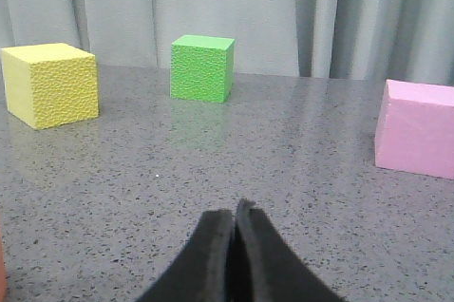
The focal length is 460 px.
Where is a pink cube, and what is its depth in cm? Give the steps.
Location: (426, 120)
Edges: (417, 173), (432, 85)
Apparent span = √((432 − 417)² + (173 − 85)²) = 89 px
Physical span ≈ 7.6 cm
Distance = focal length × physical span / apparent span = 460 × 7.6 / 89 = 39.3 cm
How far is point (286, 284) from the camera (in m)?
0.081
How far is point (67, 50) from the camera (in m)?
0.432
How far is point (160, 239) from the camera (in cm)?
26.8
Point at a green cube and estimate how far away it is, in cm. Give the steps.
Location: (200, 58)
Edges: (200, 100), (203, 36)
Apparent span = √((203 − 200)² + (100 − 36)²) = 64 px
Physical span ≈ 7.3 cm
Distance = focal length × physical span / apparent span = 460 × 7.3 / 64 = 52.5 cm
